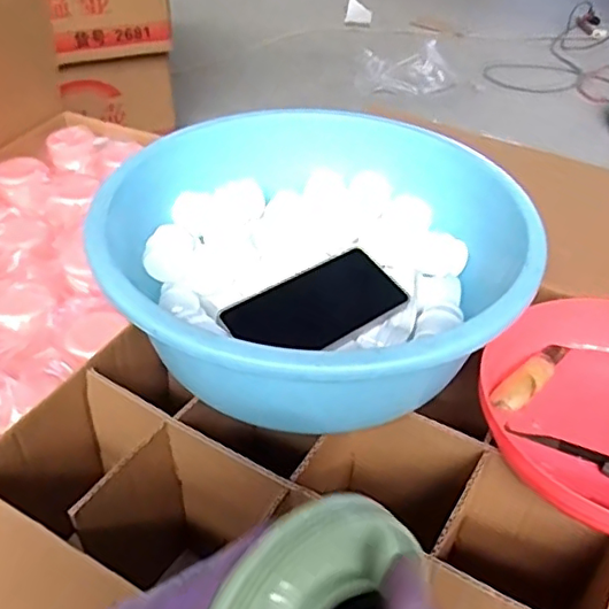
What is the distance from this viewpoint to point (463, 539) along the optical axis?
60.0 cm

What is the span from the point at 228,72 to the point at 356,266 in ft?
4.85

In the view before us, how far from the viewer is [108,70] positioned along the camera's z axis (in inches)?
52.97

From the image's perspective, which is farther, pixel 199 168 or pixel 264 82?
pixel 264 82

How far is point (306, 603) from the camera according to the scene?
0.979 ft

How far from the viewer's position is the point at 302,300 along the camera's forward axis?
1.792 feet

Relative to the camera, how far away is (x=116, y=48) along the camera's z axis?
4.285 feet

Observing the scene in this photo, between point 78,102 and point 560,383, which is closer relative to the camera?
point 560,383

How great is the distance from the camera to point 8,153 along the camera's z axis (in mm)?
1060

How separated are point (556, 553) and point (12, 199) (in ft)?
2.87

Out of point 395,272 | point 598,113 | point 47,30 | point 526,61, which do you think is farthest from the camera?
point 526,61

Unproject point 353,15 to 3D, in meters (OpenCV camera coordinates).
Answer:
(0.171, -1.010, 2.277)

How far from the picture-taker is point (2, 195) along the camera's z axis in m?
0.99

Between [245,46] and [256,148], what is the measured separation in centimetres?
138.7

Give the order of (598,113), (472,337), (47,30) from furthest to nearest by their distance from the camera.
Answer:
(598,113)
(47,30)
(472,337)

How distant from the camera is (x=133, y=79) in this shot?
1.39 metres

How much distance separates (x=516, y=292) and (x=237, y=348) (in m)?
0.21

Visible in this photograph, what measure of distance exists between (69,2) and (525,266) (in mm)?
1089

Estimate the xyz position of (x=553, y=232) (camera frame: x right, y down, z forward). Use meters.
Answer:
(0.336, -0.097, 0.879)

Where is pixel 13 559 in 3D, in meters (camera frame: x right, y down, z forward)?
(-0.231, 0.201, 0.515)

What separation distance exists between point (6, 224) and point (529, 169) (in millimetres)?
721

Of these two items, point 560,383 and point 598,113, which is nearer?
point 560,383

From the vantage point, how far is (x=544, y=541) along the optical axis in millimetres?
550
